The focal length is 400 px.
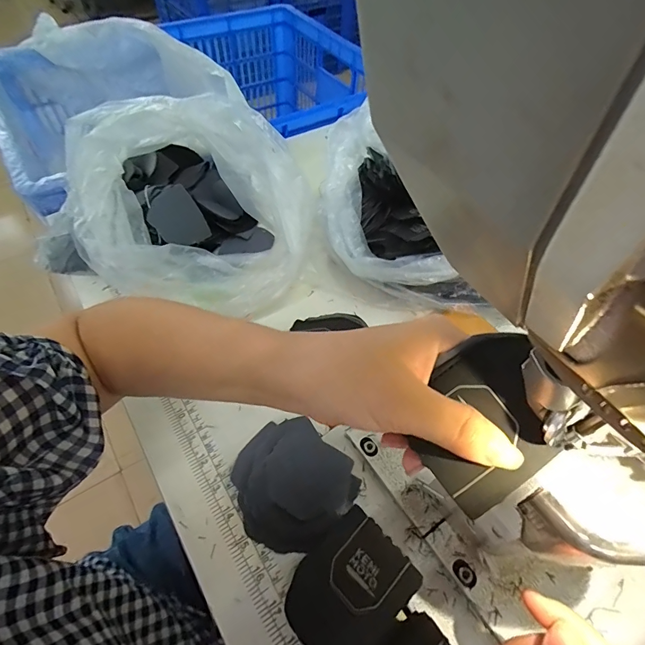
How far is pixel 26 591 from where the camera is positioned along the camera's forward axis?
0.22 metres

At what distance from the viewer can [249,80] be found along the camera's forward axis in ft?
3.29

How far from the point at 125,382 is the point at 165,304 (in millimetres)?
73

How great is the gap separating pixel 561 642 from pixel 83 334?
0.33m

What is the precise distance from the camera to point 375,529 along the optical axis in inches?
9.99

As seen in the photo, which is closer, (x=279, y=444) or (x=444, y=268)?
(x=279, y=444)

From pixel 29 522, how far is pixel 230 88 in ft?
2.10

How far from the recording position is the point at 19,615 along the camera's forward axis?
215 millimetres

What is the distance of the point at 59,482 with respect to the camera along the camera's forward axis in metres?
0.23

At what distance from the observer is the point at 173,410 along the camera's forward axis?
0.37 metres

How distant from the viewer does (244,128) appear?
0.41 meters

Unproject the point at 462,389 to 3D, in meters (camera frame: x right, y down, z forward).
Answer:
(0.063, 0.030, 0.178)

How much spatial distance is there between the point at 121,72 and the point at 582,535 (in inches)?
37.10

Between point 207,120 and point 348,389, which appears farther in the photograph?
point 207,120

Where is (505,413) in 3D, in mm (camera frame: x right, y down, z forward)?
(82, 41, 177)

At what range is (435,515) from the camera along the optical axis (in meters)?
0.31

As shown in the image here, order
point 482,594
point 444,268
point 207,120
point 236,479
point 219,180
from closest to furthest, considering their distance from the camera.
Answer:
point 482,594 < point 236,479 < point 444,268 < point 207,120 < point 219,180

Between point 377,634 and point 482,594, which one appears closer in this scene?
point 377,634

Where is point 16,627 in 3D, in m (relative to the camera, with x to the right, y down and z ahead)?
(-0.162, 0.161, 0.210)

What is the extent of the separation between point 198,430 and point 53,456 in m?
0.13

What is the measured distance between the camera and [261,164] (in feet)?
1.38

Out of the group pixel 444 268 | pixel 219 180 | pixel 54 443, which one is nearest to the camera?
pixel 54 443

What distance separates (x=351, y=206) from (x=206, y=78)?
44.0 cm
